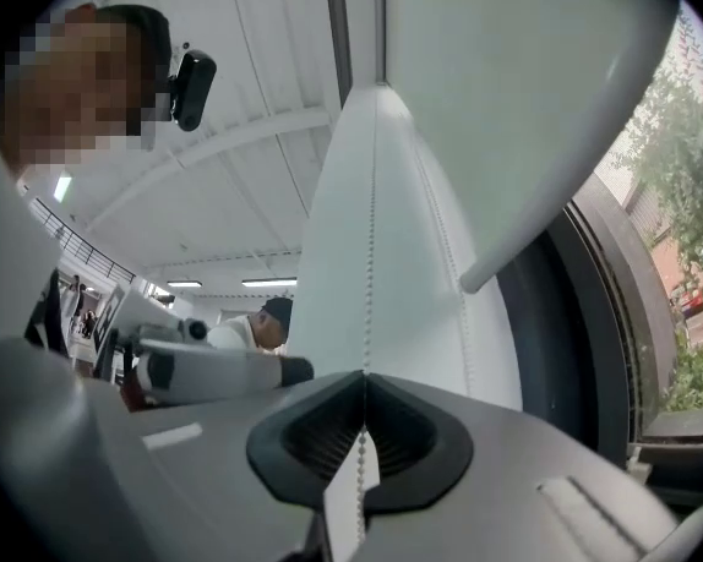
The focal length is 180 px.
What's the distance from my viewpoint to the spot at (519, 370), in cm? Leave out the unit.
13

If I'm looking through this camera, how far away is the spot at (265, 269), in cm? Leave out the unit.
305

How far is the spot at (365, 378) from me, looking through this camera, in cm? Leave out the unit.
10

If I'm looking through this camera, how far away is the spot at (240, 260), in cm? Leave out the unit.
284

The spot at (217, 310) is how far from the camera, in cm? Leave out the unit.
381

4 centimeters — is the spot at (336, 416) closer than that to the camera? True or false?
false

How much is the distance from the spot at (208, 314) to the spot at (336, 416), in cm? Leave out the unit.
505

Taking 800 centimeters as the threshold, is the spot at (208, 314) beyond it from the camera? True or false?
false

